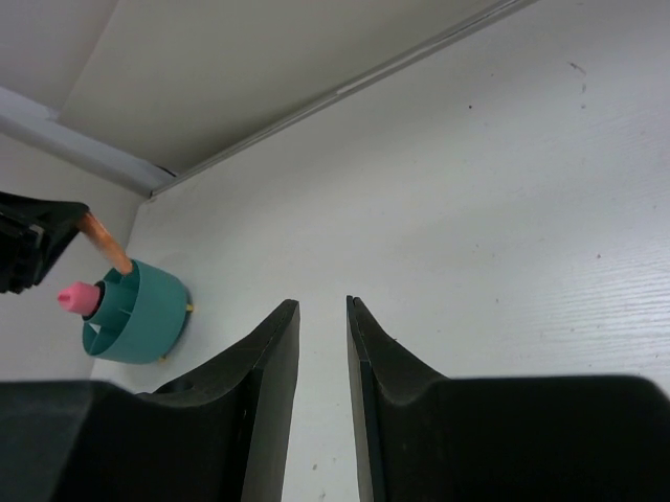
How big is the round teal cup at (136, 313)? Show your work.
True span ≈ 13.5 cm
Edge pixels: (118, 360), (155, 268)
Span in pixels = √((155 − 118)² + (360 − 268)²) = 99 px
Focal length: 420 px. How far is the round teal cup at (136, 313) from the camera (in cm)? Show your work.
Distance = focal length × true span ÷ span in pixels = 420 × 13.5 ÷ 99 = 57.3 cm
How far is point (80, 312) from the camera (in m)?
0.55
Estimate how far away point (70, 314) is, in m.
0.76
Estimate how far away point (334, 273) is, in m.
0.49
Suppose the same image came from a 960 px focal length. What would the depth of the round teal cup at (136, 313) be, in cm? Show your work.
Distance = focal length × true span ÷ span in pixels = 960 × 13.5 ÷ 99 = 130.9 cm
